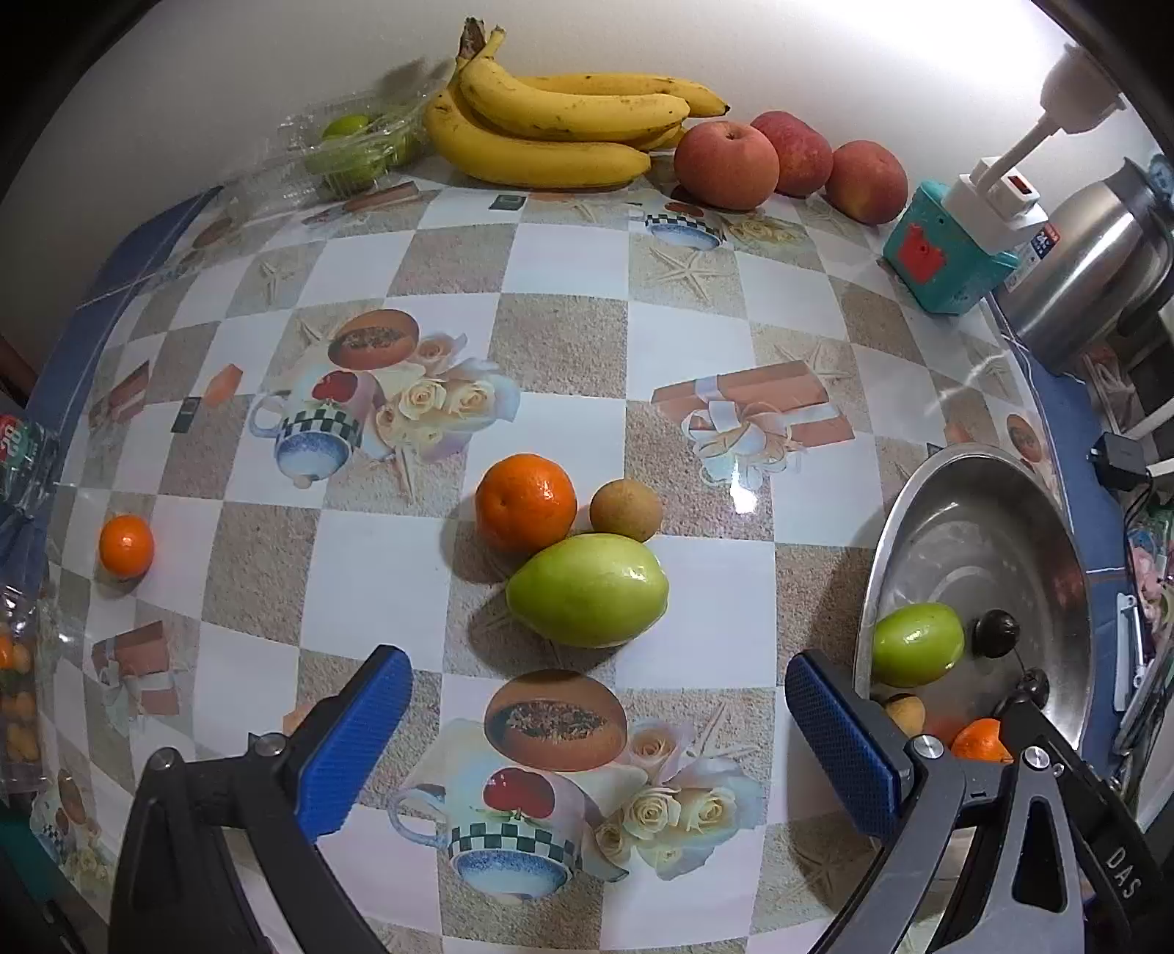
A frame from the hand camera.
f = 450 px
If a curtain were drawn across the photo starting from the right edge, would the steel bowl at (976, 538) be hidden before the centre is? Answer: yes
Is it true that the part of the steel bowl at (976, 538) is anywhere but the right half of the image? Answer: no
